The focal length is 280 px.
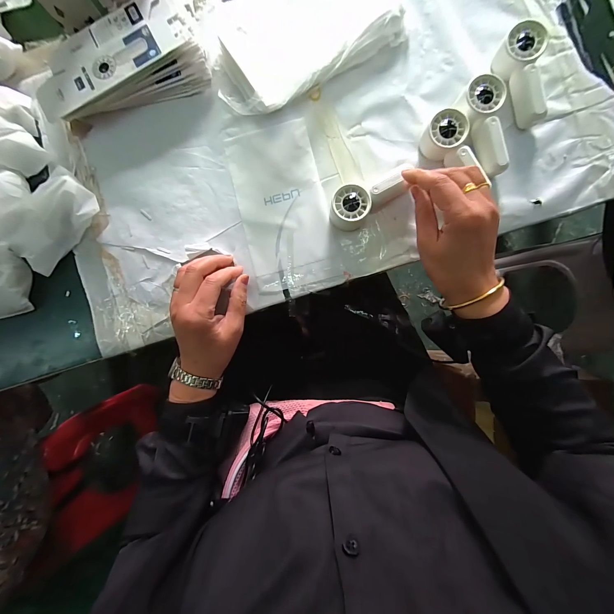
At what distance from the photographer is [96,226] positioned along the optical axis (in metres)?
0.376

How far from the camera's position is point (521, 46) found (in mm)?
329

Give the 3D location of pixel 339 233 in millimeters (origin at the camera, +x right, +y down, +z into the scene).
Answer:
(41, -94, 362)

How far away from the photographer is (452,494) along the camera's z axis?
0.617 feet

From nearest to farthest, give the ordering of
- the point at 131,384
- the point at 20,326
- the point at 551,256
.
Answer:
the point at 20,326
the point at 551,256
the point at 131,384

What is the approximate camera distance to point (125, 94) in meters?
0.353

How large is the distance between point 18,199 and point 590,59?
0.732 m

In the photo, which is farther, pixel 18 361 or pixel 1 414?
pixel 1 414

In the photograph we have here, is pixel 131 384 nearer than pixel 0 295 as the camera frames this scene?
No

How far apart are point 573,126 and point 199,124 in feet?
1.580

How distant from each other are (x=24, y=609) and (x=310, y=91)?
132.3 centimetres

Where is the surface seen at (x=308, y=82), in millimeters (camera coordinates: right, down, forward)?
(2, -282, 354)

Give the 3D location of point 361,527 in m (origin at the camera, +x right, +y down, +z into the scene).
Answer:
(0.035, 0.144, 0.184)

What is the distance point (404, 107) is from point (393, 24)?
9.6 cm

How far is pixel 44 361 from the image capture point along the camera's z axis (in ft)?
1.264

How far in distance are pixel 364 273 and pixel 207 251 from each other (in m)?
0.204

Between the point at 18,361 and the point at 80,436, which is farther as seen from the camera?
the point at 80,436

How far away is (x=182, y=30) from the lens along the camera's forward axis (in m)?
0.344

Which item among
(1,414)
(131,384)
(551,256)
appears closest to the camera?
(1,414)

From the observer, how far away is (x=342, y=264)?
1.175ft

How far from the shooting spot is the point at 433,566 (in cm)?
16.1

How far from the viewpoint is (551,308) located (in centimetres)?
98.3

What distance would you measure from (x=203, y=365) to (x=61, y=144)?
36.5 cm
